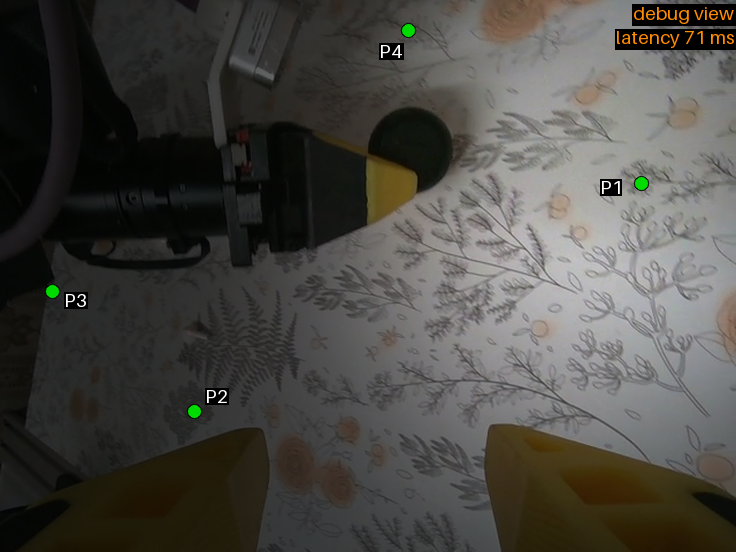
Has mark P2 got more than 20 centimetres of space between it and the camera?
yes
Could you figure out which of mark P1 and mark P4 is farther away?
Mark P4 is more distant.
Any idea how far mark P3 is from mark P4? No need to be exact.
Straight line: 58 centimetres.
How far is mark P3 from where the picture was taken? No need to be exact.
Around 61 centimetres.
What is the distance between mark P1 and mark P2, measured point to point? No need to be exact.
roughly 38 centimetres
